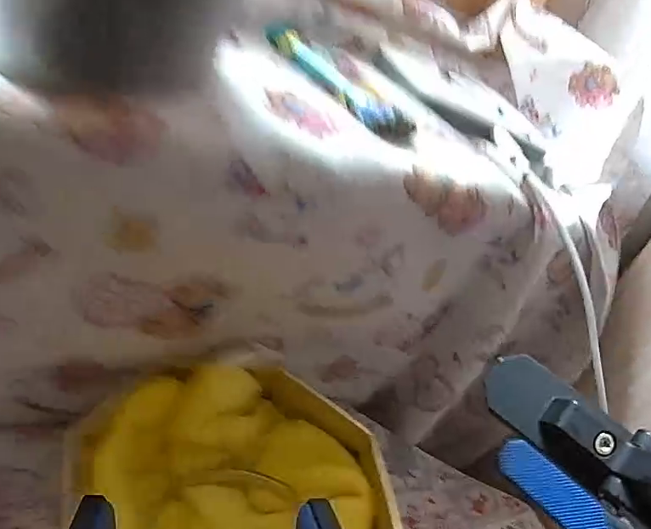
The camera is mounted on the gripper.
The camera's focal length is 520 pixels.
How far from the point at (355, 54) is the octagonal gold box near (378, 480)?
196 mm
What's the camera's distance to the point at (144, 517)?
166 mm
The point at (355, 54) nearer to the lens than the point at (625, 451)?
no
Distance of the octagonal gold box near (378, 480) from the lens?
191 mm
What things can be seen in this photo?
Patterned cloth, box with yellow material, white cable, colorful tube-like item, grey device, gripper parts
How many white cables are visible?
One
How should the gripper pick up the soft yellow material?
Close the fingers gently around a raised fold and lift it slowly straight up.
